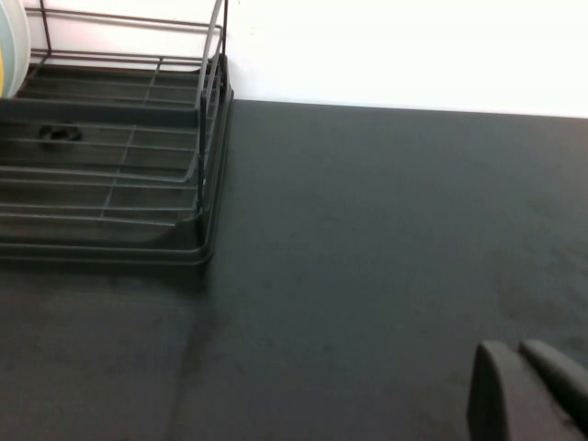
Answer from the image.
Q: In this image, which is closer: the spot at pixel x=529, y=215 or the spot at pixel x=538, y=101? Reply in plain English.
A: The spot at pixel x=529, y=215 is nearer the lens.
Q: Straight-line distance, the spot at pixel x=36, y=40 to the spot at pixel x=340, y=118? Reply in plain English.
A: Roughly 344 millimetres.
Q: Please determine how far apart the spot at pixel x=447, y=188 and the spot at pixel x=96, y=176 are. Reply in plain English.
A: Straight line: 314 millimetres.
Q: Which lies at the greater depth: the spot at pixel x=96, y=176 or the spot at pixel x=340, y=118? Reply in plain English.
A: The spot at pixel x=340, y=118, it's more distant.
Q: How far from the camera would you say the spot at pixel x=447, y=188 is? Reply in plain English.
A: Approximately 523 millimetres.
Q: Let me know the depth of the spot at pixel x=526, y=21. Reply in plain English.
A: Somewhere near 598 millimetres.
